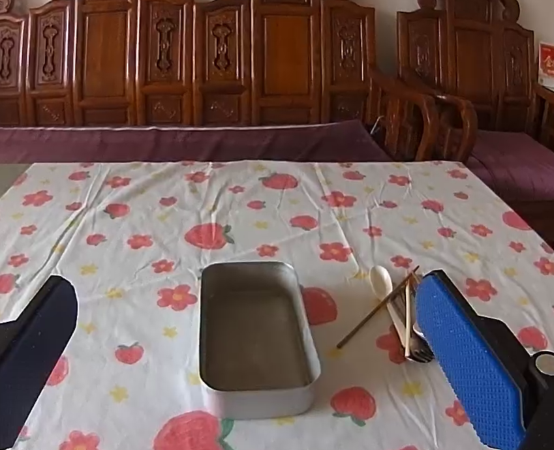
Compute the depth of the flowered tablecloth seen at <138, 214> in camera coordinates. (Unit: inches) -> About 29.3 in.
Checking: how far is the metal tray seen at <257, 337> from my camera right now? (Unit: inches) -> About 20.2 in.
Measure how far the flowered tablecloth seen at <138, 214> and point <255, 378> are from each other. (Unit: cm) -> About 41.5 cm.
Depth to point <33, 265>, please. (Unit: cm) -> About 58.4 cm.
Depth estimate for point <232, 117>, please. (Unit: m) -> About 1.540 m.
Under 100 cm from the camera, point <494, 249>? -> Yes.
